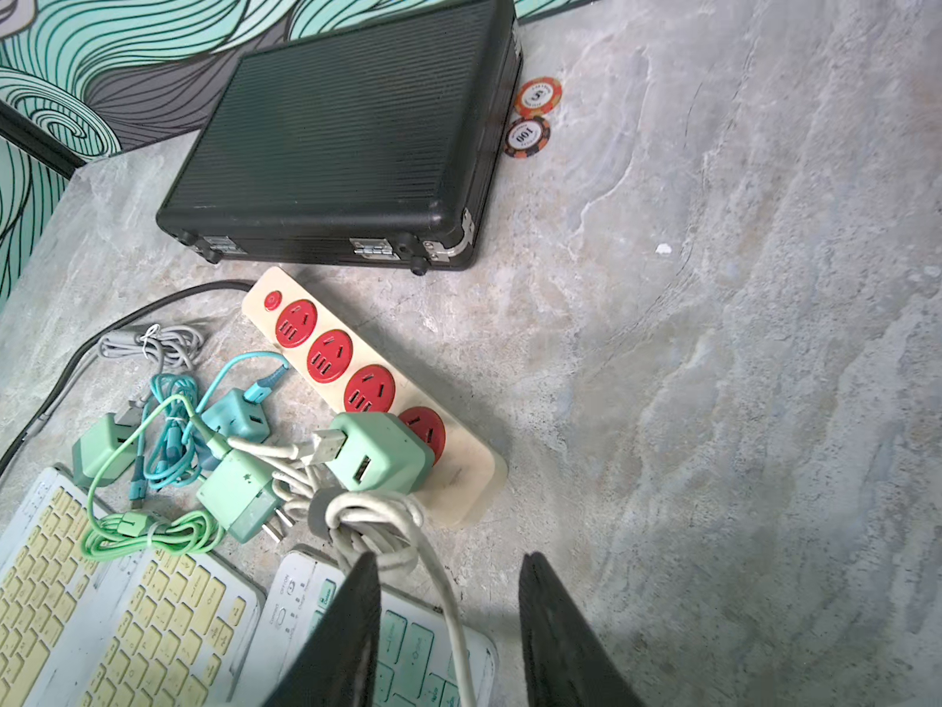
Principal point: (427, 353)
1. where's the cream power strip relative to the fingertips? xyz in metres, axes x right, y down, z forward
(-0.057, -0.031, 0.167)
